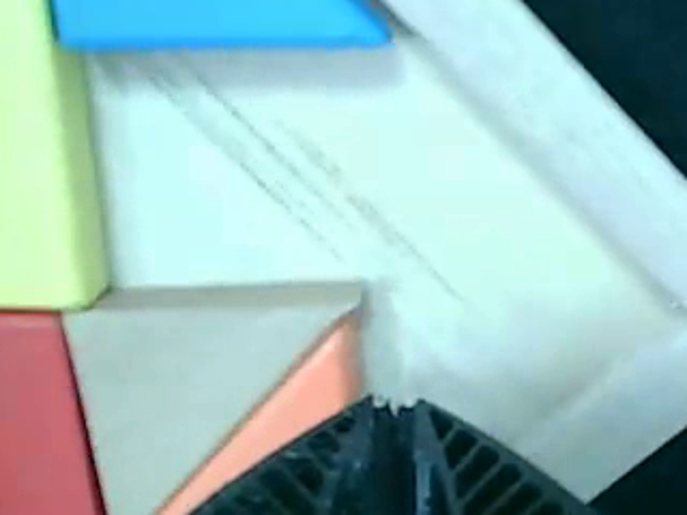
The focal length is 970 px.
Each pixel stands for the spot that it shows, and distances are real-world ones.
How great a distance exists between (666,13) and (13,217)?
0.257 ft

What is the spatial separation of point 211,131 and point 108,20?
1.6 cm

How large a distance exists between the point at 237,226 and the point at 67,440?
3.6 cm

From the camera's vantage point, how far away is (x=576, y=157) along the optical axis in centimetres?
11.1

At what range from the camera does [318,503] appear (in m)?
0.108

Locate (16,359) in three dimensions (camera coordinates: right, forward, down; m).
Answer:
(-0.040, 0.125, 0.013)

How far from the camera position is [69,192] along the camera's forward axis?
11.7 centimetres

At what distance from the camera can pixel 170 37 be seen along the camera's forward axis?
108mm

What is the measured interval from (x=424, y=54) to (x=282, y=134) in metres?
0.019

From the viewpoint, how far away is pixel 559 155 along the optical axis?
4.37 inches

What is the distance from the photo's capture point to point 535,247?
0.382 feet

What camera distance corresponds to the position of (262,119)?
0.115m

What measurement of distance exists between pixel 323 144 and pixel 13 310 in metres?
0.043

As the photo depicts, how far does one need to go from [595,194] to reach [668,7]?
0.072 feet

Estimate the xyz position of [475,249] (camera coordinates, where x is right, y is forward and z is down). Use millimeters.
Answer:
(16, 118, -1)

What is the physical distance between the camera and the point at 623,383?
0.396 ft

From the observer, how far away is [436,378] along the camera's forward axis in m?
0.124

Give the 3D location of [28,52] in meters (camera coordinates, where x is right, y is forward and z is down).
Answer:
(-0.034, 0.113, -0.022)

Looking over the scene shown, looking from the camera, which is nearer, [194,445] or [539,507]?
[539,507]

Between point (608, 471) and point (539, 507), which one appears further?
point (608, 471)
